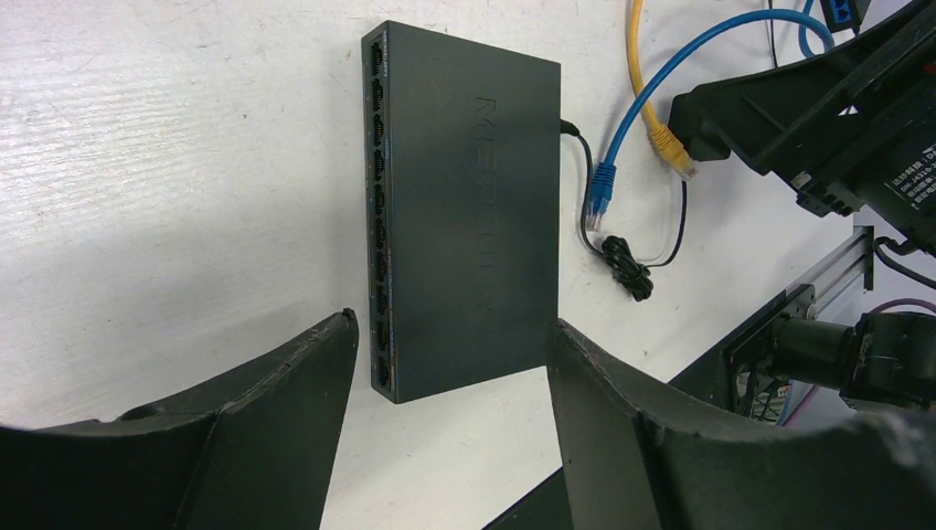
- Need to know: does aligning with the white printed label located at (x=912, y=182) require a leftward move of the jaws? (Y/N)
- N
- How far forward must the end effector still travel before its fingertips draw even with the white printed label located at (x=912, y=182) (mm)? Roughly is fine. Tell me briefly.
- 109 mm.
